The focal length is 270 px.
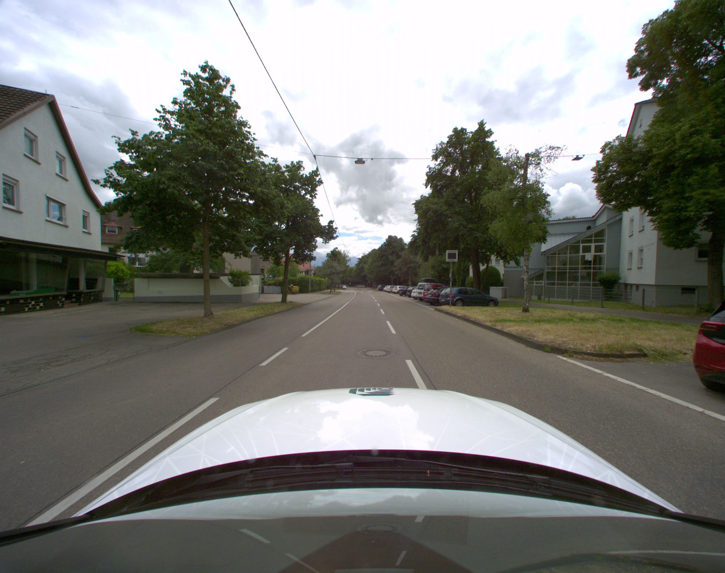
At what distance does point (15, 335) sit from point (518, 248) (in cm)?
1789

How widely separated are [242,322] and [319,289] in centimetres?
5134

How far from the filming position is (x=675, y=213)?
37.8ft

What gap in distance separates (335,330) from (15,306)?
547 inches

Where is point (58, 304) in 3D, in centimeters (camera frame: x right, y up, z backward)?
(-1545, -95, -1355)

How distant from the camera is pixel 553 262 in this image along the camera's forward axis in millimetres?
33186

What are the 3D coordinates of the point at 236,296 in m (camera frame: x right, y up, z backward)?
(-10.31, -0.94, -21.28)

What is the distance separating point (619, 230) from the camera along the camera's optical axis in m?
24.7

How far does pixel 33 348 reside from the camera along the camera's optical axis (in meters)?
6.21

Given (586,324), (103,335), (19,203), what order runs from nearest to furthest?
(103,335) → (586,324) → (19,203)

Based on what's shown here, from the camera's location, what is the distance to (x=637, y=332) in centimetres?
743

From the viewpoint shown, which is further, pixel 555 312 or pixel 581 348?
pixel 555 312

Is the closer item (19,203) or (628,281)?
(19,203)

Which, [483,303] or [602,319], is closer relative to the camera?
[602,319]

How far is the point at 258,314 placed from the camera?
43.4 feet

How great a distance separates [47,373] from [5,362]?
1198mm

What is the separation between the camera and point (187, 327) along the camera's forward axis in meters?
9.12

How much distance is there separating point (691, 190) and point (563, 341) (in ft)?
37.0

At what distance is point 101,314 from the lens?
11.8 metres

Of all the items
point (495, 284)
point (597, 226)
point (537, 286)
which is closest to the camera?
point (597, 226)

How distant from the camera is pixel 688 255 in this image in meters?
16.1

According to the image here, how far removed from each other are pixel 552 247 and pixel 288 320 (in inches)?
1076

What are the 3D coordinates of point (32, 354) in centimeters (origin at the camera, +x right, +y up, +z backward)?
(-718, -146, -580)
